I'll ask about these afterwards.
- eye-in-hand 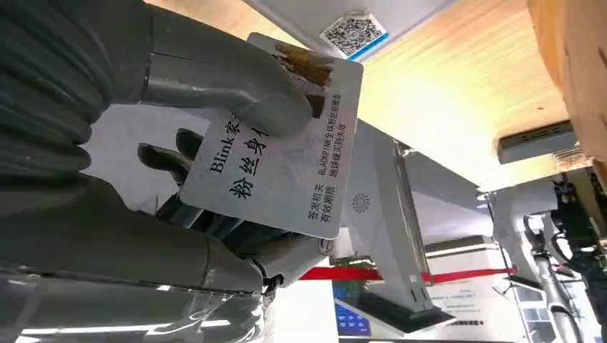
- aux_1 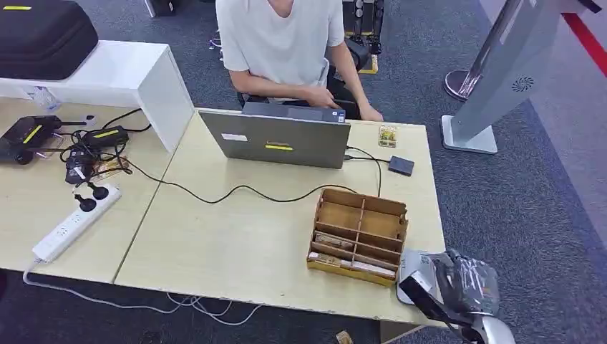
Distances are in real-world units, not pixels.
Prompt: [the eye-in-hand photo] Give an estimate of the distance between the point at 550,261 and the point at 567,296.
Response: 18 centimeters

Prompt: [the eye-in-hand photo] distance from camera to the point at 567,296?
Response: 162 centimeters

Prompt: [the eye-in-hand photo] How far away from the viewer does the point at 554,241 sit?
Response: 169 centimeters

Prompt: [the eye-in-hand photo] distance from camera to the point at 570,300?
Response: 162 centimeters

